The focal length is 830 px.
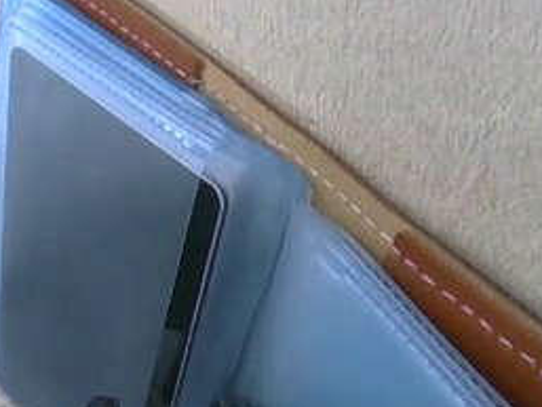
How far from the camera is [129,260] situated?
139mm

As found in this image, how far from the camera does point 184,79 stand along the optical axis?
13.4 cm

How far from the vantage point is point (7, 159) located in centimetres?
16.1

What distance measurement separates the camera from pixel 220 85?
13.1 cm

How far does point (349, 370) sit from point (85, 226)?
0.184 ft

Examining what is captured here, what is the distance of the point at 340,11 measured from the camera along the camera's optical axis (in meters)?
0.12

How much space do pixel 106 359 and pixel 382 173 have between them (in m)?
0.07

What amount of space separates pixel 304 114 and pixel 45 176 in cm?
5.5

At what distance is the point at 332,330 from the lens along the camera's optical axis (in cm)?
11.8

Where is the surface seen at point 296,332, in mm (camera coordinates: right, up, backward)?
(4, -19, -125)

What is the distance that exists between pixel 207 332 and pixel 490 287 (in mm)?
46

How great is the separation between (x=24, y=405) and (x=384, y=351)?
103 millimetres

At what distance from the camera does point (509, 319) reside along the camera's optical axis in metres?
0.10

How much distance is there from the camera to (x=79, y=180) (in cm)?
14.4

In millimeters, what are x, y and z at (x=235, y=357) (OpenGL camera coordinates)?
(-6, -26, -136)

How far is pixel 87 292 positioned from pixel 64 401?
0.03 m

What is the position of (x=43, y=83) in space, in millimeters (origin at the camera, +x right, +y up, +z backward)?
(-40, 21, -146)

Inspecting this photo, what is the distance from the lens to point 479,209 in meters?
0.11
